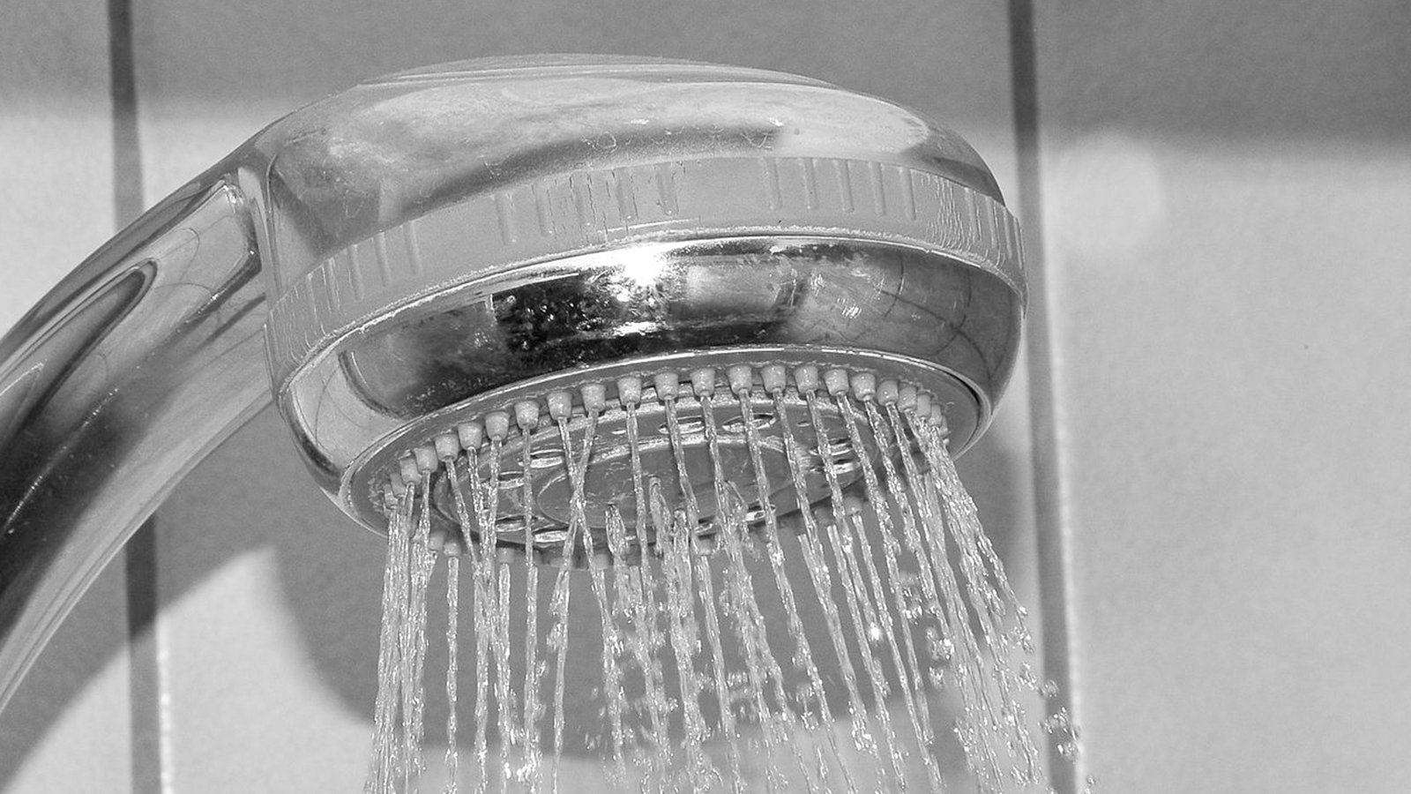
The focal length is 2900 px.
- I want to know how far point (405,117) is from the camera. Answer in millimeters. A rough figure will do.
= 324
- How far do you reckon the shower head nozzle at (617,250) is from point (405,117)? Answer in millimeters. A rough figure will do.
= 31
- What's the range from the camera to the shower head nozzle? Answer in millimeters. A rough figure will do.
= 313
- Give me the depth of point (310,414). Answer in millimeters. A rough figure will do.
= 334
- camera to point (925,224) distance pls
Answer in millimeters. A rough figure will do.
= 326
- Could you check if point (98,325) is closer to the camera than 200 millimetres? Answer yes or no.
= no
